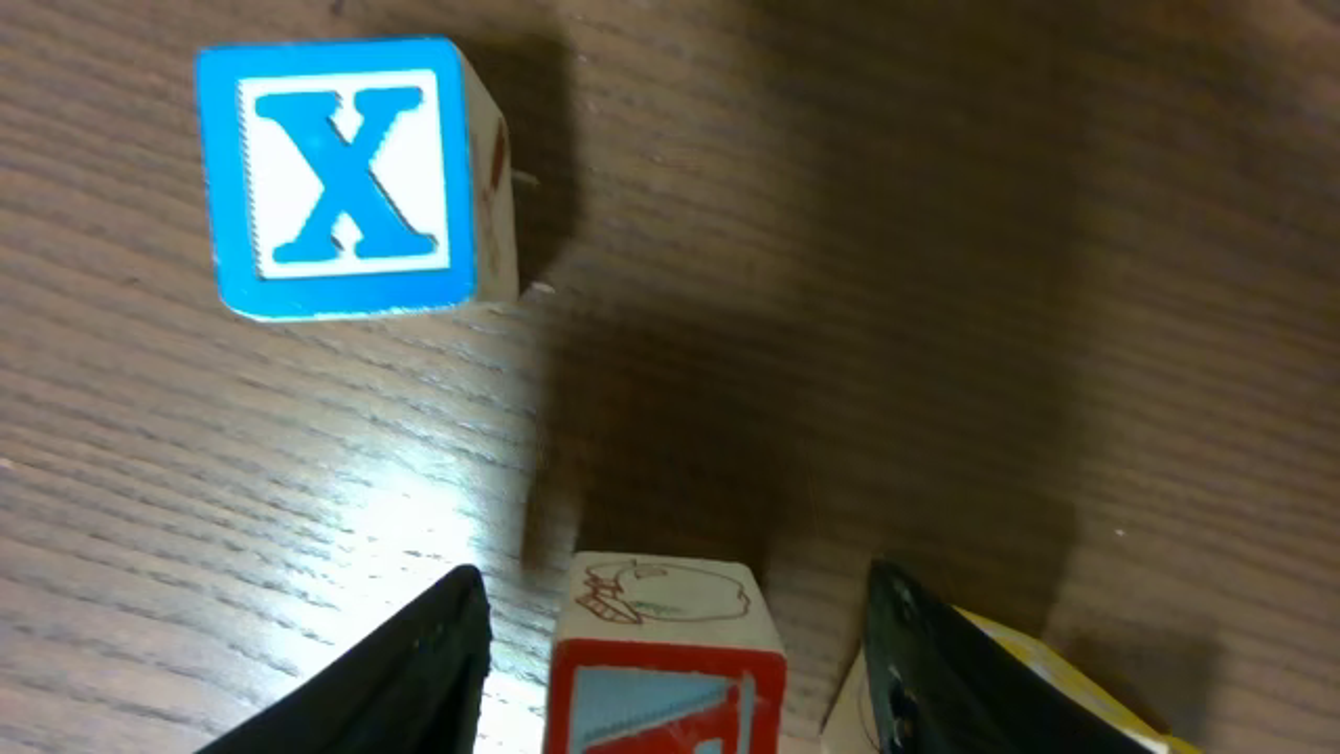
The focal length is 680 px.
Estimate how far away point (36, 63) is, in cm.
10.2
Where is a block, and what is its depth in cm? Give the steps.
Position in the image: (356, 143)
Opposite edges: (349, 43), (365, 315)
Apparent size = √((365 - 349)² + (315 - 43)²) = 272 px
True size ≈ 3.0 cm
Depth = focal length × true size / apparent size = 680 × 3.0 / 272 = 7.5 cm
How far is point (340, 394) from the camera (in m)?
0.108
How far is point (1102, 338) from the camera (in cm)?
11.3
